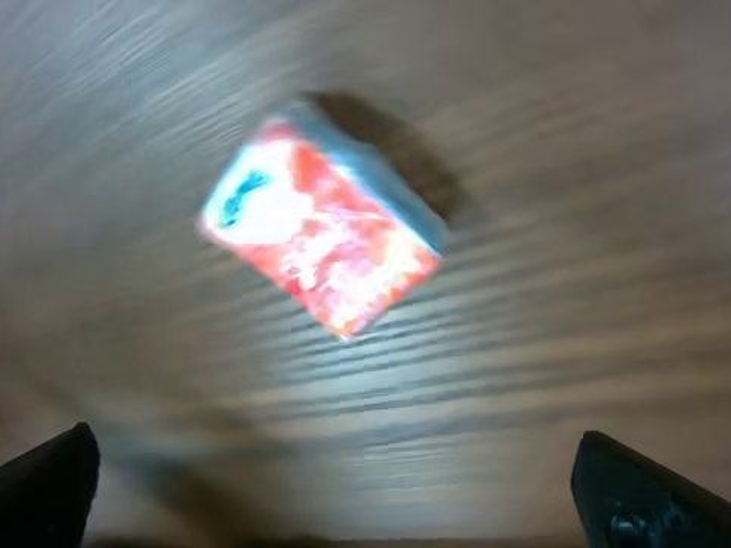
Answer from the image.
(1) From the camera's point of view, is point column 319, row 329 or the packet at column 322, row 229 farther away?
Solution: point column 319, row 329
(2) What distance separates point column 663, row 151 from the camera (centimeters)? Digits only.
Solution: 15.0
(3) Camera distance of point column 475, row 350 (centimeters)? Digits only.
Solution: 20.4
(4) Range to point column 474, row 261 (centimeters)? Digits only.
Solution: 18.3
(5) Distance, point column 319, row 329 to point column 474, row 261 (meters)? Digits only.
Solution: 0.076
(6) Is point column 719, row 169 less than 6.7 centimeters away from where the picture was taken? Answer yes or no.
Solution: no
